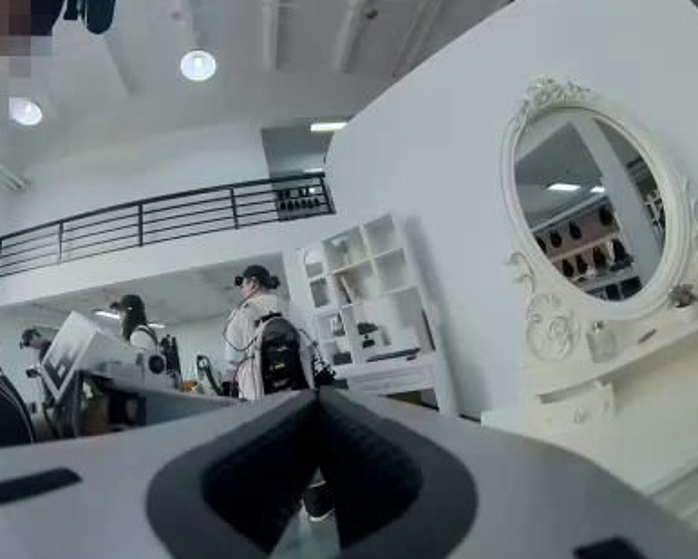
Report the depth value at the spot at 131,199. 3.30 m.
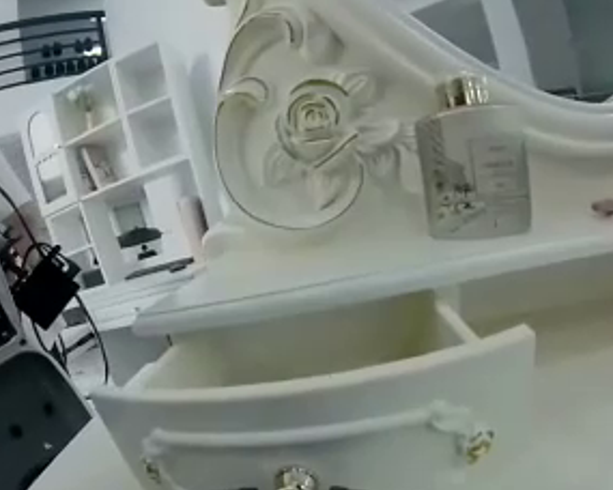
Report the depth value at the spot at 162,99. 1.52 m.
